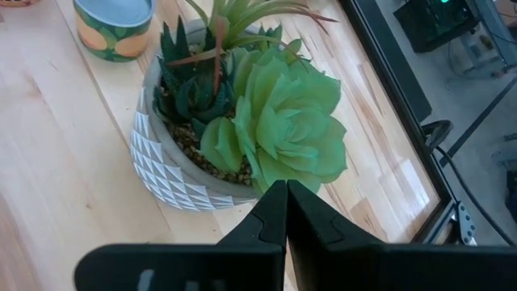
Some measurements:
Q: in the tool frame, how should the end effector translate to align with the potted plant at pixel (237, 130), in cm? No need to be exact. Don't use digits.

two centimetres left, then two centimetres up

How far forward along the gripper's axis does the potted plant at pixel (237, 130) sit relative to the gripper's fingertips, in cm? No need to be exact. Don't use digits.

three centimetres

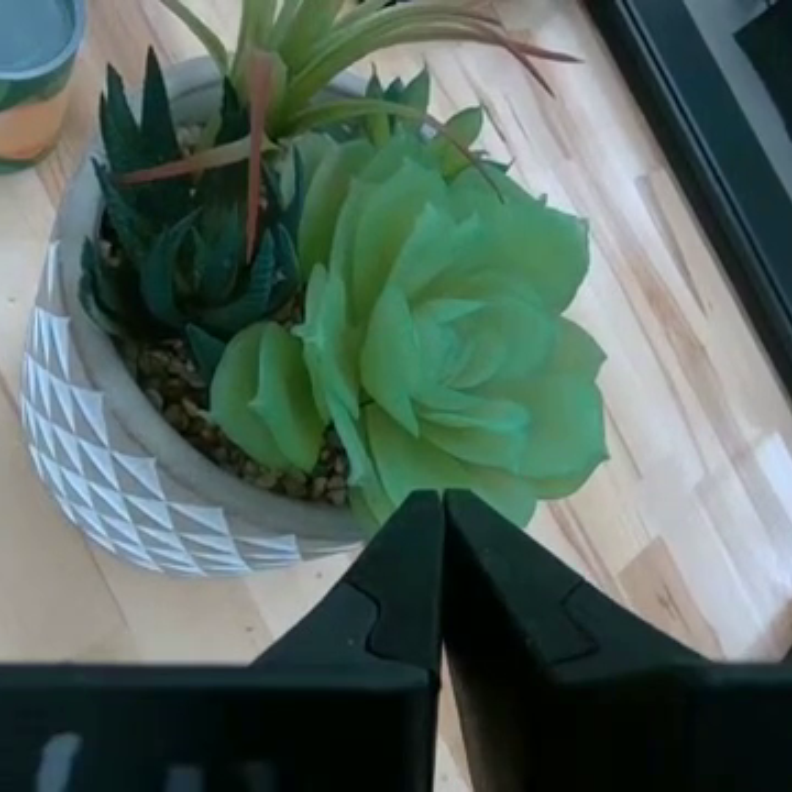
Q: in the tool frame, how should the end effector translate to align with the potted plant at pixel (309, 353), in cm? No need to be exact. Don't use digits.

two centimetres left, then two centimetres up

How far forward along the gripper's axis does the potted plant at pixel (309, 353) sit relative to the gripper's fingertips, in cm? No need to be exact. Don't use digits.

three centimetres

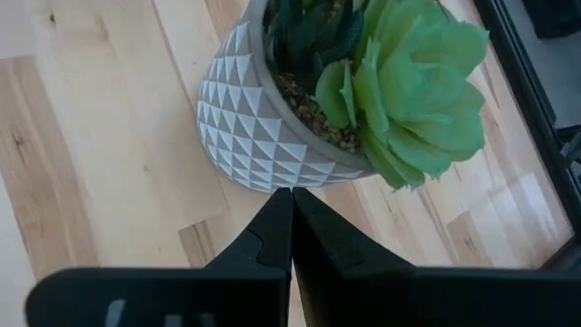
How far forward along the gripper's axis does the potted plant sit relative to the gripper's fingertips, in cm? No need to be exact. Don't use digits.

four centimetres

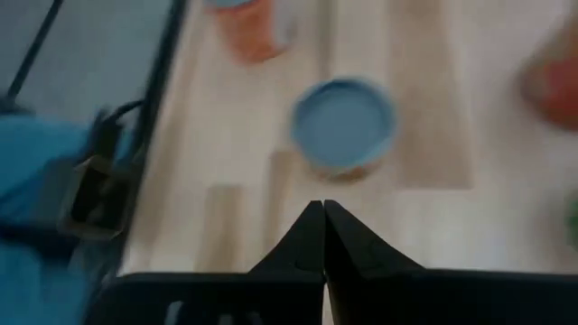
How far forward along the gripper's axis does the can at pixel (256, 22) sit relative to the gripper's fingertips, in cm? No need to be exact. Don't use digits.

fifteen centimetres

